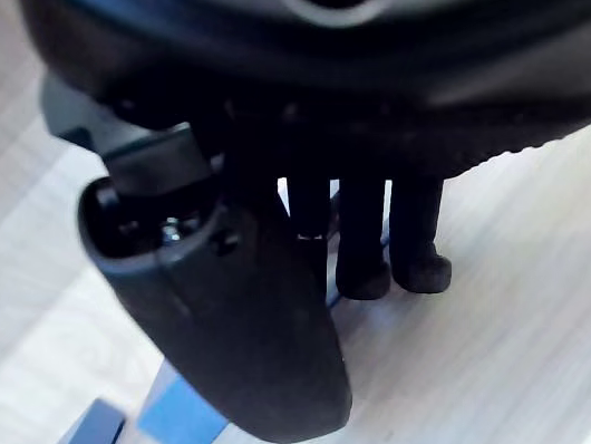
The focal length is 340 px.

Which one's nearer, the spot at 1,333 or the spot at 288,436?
the spot at 288,436

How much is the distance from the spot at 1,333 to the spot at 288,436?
437 millimeters

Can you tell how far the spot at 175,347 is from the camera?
61 millimeters

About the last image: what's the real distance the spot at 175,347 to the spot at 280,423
29 millimeters

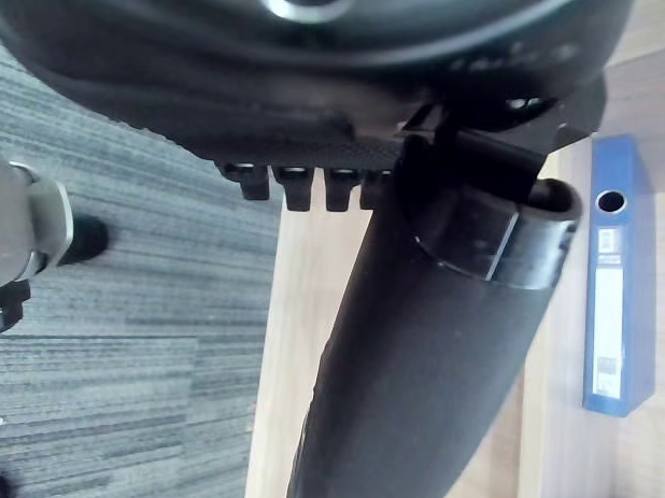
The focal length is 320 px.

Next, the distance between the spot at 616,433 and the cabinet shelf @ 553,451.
285 millimeters

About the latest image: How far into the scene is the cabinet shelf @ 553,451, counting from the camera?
260 millimeters

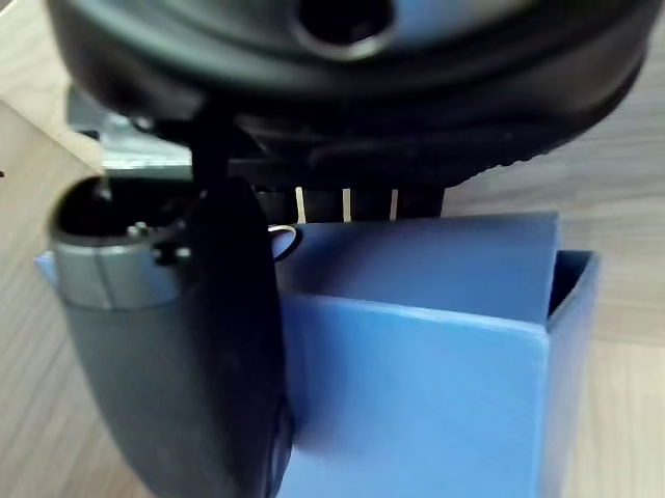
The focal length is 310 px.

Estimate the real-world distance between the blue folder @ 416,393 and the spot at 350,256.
36 millimeters

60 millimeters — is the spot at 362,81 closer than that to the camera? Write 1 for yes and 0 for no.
1

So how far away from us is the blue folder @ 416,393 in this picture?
67 millimeters

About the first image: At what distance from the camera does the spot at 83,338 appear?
375 millimeters

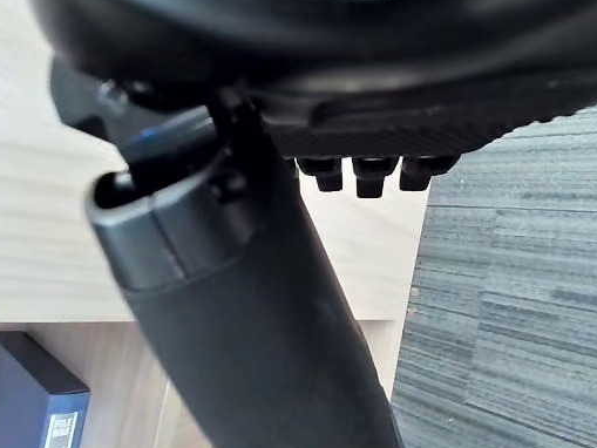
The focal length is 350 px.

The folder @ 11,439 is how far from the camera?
362 millimeters

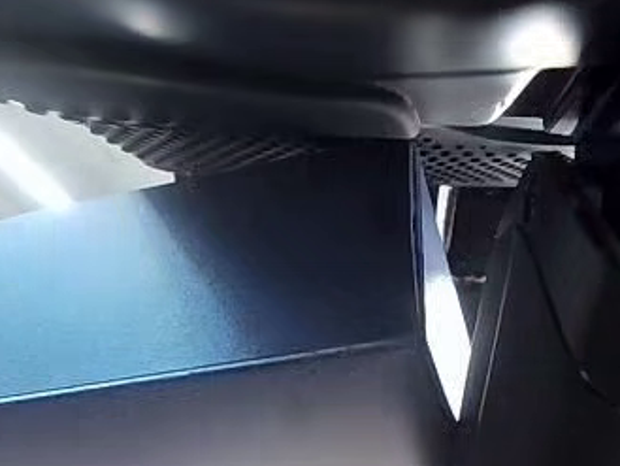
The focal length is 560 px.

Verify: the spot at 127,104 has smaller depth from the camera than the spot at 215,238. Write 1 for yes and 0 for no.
1

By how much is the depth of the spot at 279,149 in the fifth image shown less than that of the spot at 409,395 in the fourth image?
514 millimeters

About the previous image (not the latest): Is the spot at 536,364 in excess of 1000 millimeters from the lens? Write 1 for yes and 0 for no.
0

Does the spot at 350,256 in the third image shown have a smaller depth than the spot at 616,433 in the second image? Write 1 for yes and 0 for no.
1

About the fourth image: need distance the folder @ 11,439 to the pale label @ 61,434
75 millimeters

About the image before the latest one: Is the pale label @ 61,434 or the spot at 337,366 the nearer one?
the spot at 337,366

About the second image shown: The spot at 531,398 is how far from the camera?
259 millimeters

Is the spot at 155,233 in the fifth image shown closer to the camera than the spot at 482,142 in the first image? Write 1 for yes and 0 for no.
0

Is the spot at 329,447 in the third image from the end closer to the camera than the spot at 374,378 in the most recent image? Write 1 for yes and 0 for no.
0

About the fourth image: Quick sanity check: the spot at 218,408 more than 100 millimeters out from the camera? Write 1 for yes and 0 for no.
0

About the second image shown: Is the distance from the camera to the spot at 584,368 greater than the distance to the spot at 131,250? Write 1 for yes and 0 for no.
0

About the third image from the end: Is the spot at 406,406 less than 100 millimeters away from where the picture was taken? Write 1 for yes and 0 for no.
1

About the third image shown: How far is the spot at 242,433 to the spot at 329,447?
32 millimeters

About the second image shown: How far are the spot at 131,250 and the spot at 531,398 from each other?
527 millimeters

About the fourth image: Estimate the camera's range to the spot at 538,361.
497 millimeters

